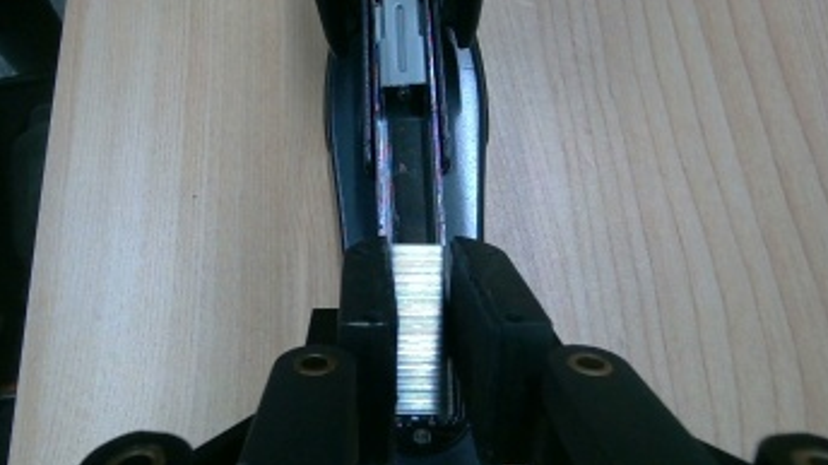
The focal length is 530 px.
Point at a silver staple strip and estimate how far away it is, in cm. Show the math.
Pixel: (420, 321)
Edges: (416, 244), (416, 415)
Apparent size = 415 - 244 = 171 px
Physical size ~ 3.3 cm
Depth = focal length * physical size / apparent size = 530 * 3.3 / 171 = 10.2 cm
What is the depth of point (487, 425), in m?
0.079
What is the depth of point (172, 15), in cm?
20.4
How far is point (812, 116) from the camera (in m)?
0.169
